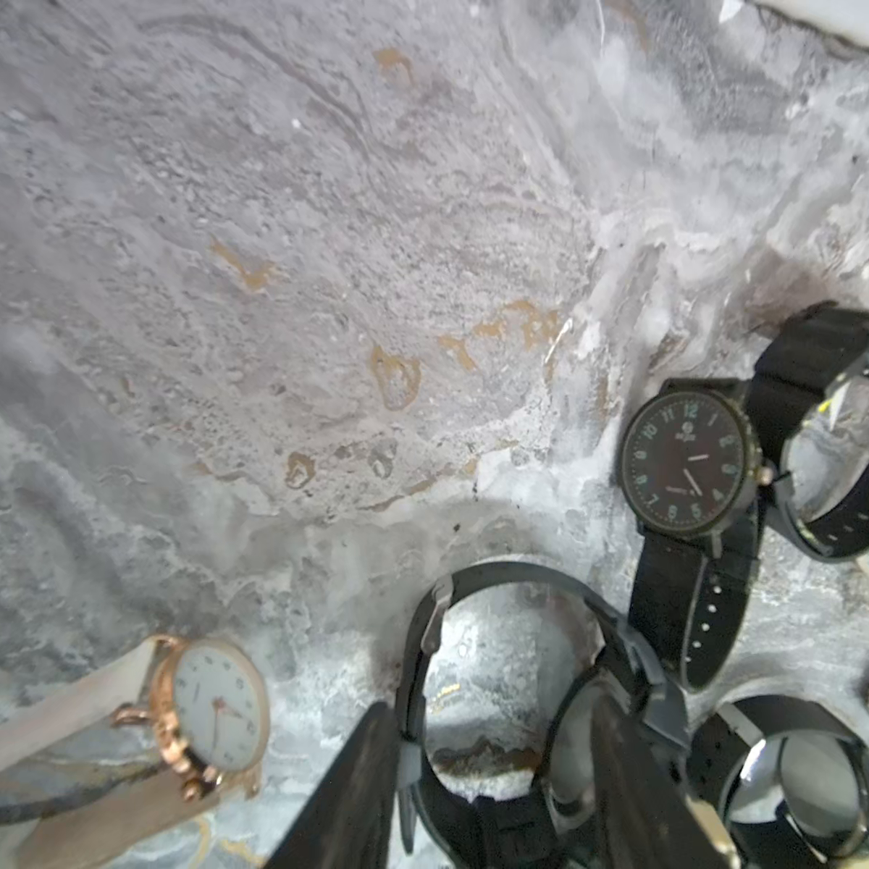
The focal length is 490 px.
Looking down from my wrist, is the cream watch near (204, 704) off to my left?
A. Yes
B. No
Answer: A
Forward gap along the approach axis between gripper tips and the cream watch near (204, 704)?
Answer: 9 mm.
